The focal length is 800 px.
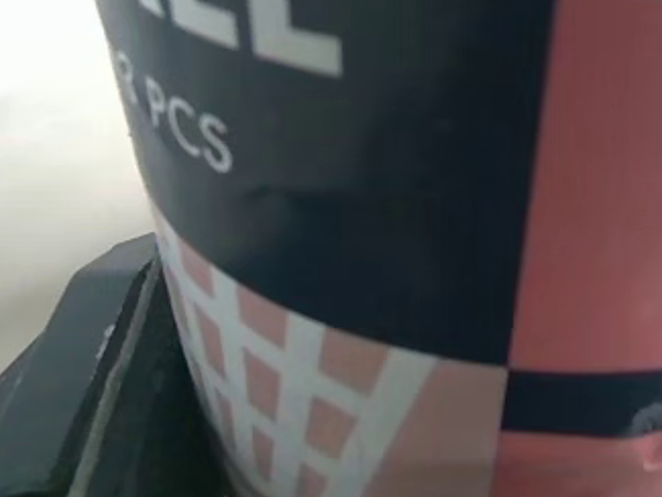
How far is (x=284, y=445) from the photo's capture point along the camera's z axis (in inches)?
2.35

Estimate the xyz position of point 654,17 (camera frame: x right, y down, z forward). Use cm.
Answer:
(1.7, -1.2, 3.9)

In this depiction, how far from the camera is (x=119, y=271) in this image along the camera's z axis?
7.3 centimetres

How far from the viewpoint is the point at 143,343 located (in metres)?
0.067

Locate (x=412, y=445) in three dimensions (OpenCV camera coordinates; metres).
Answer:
(0.005, 0.013, 0.055)

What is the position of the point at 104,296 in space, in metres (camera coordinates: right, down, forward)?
(-0.019, 0.004, 0.070)

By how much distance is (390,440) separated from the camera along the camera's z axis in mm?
55

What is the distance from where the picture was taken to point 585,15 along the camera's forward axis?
0.039m

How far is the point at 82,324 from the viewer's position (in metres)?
0.068

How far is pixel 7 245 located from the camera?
0.426 ft

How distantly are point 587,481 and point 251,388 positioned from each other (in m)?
0.024

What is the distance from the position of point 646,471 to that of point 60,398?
0.043m

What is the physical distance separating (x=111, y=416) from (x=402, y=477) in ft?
0.074

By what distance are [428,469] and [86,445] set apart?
0.025m

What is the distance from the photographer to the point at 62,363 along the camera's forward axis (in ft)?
0.212

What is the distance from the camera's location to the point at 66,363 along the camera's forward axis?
0.065m
